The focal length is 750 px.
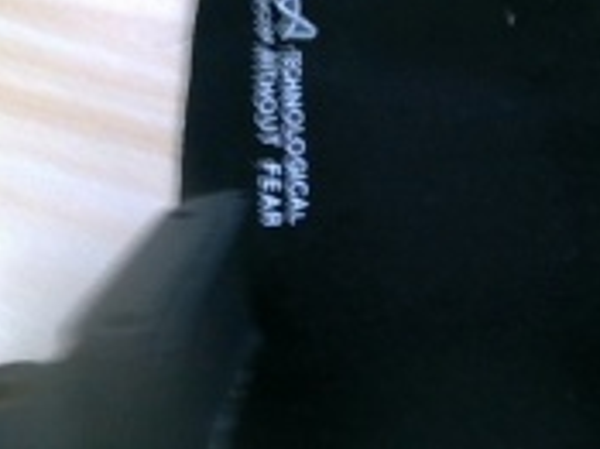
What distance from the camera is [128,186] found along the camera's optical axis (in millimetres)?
129

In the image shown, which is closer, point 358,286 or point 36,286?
point 358,286

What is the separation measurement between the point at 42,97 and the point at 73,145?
12mm

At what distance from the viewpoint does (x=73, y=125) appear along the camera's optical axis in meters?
0.134

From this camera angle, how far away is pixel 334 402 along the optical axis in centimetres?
9.7

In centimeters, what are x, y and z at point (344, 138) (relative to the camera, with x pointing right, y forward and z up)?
(0.7, 11.4, 1.3)

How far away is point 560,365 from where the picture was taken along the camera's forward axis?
0.310ft

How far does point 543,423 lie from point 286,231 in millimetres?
44

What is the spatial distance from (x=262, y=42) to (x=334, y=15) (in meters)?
0.014

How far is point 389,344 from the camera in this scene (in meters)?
0.099

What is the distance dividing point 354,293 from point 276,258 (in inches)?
0.50

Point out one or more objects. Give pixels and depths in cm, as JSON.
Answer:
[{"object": "black sock", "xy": [440, 49], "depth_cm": 12.6}]

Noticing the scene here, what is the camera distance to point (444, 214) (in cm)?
10.7

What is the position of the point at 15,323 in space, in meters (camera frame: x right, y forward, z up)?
(-0.043, 0.121, -0.015)

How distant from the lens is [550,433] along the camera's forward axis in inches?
3.53

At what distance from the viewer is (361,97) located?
0.120m

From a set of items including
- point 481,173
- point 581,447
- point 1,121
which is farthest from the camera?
point 1,121

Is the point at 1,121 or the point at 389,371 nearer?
the point at 389,371
